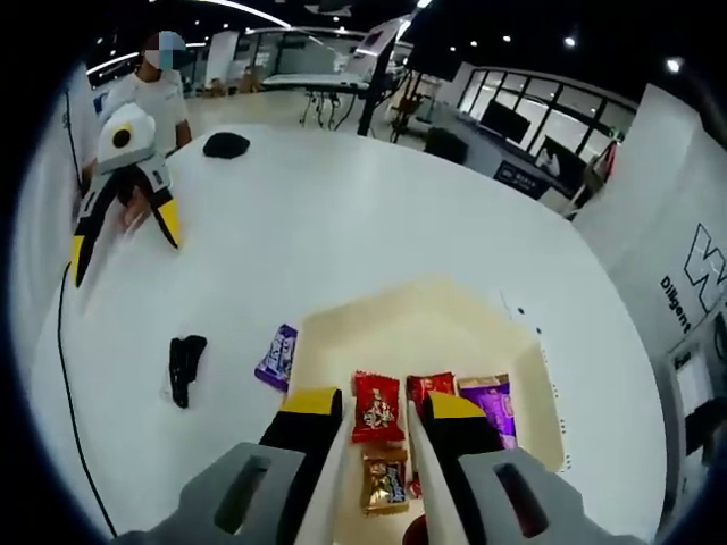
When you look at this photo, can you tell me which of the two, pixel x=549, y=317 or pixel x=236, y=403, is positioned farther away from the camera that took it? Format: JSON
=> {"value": "pixel x=549, y=317"}
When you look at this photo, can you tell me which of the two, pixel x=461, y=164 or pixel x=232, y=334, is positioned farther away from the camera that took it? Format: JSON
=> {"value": "pixel x=461, y=164"}
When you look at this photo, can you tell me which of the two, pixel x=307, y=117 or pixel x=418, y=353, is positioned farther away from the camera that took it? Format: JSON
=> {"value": "pixel x=307, y=117"}
